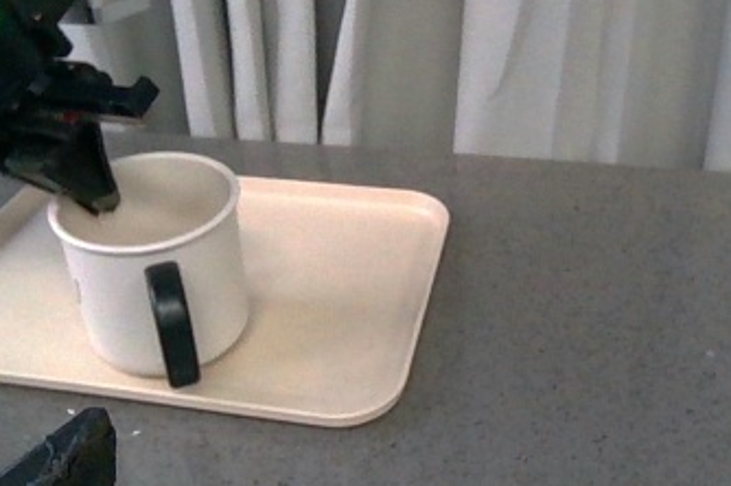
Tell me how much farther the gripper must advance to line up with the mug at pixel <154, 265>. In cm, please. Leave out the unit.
27.5
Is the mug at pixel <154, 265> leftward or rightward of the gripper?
left
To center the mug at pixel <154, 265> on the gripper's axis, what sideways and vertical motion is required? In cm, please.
12.8 left / 14.6 down
